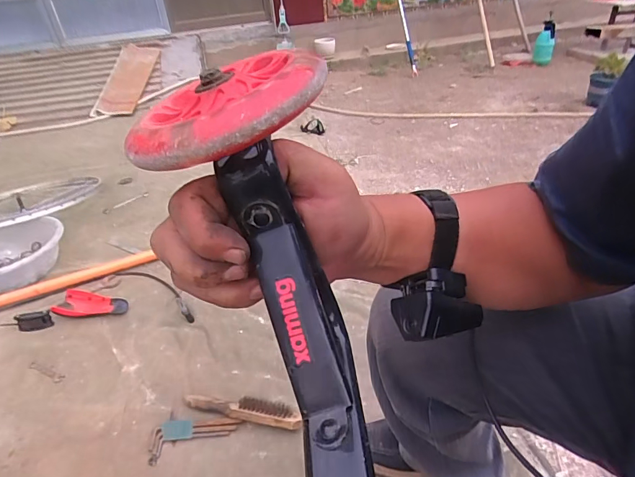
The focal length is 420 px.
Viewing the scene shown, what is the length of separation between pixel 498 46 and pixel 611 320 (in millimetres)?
2569

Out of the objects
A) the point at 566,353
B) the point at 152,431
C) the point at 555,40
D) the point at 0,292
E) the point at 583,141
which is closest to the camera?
the point at 583,141

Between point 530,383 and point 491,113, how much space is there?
1.939 m

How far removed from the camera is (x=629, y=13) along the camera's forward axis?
2054mm

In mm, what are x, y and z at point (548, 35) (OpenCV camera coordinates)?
(1204, -1054, 2151)

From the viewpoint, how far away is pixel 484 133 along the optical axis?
186.6cm

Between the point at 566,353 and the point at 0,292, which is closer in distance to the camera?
the point at 566,353

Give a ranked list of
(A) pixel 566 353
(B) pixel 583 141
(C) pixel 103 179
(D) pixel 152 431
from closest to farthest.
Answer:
(B) pixel 583 141, (A) pixel 566 353, (D) pixel 152 431, (C) pixel 103 179

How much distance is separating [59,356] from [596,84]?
2.154 meters

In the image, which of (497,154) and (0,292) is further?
(497,154)

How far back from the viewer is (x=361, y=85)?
2781 mm

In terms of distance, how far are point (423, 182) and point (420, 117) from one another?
0.660 metres

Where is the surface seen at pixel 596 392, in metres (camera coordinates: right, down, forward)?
(0.245, 0.135, 0.362)

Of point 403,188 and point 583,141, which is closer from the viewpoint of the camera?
point 583,141

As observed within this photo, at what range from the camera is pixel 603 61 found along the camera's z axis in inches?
71.63

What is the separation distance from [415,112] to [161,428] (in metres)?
1.910

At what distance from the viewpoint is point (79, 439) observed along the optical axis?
85.0cm

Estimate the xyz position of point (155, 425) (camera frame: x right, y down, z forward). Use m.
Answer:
(-0.334, 0.384, 0.863)

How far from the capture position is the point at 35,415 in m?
0.906

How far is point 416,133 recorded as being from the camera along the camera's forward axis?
77.33 inches

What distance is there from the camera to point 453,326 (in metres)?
0.284

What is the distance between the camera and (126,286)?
1246 millimetres

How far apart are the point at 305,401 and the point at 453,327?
126 millimetres
